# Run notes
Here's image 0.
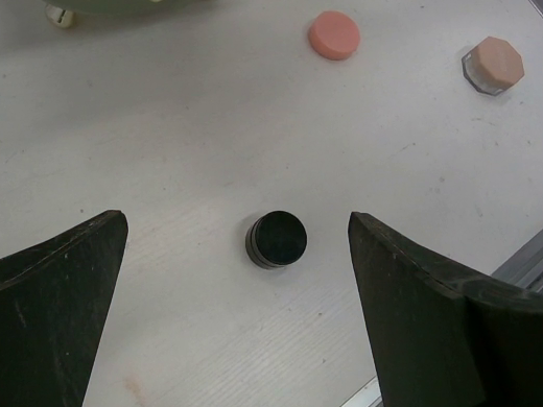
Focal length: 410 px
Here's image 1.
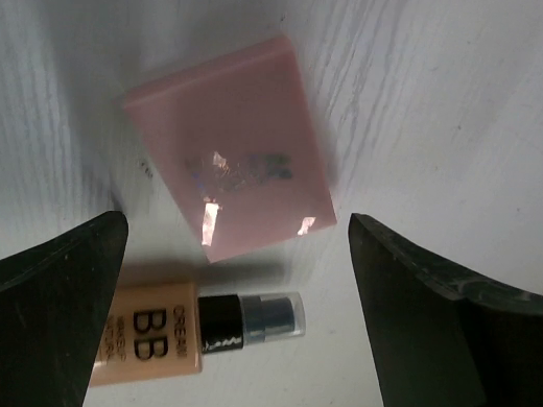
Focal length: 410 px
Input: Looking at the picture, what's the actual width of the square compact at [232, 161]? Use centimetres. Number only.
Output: 5.1
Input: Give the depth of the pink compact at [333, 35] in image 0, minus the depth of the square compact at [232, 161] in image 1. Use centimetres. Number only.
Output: 31.3
